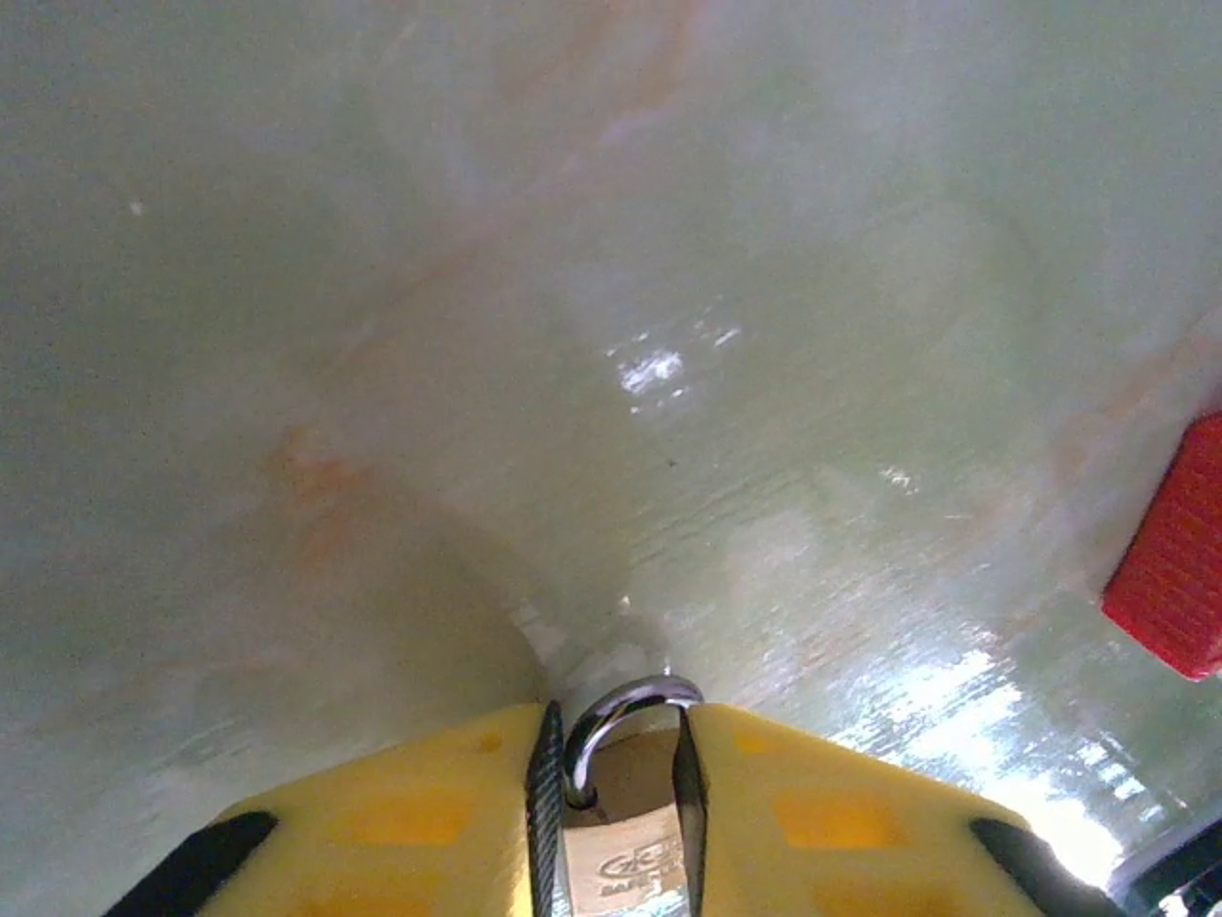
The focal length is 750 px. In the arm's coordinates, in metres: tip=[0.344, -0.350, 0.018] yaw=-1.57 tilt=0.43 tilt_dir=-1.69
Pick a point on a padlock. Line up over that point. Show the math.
Padlock: pixel (621, 860)
Spot straight below the gripper: (619, 692)
Gap right in the picture ≈ -0.002 m
Gap up in the picture ≈ -0.026 m
Picture right, in the arm's axes = (cos(yaw), sin(yaw)) = (cos(-1.57), sin(-1.57)) = (0.001, -1.000)
Picture up, in the arm's axes = (-sin(yaw), cos(yaw)) = (1.000, 0.001)
Move = gap right × picture right + gap up × picture up = -0.002 × (0.001, -1.000) + (-0.026) × (1.000, 0.001) = (-0.026, 0.002) m
Target = tip + move = (0.344, -0.350) + (-0.026, 0.002) = (0.318, -0.348) m
Length of the move = √((-0.026)² + 0.002²) = 0.026 m
Lined up already (within 0.02 m)? 0.026 ≥ 0.02, so no
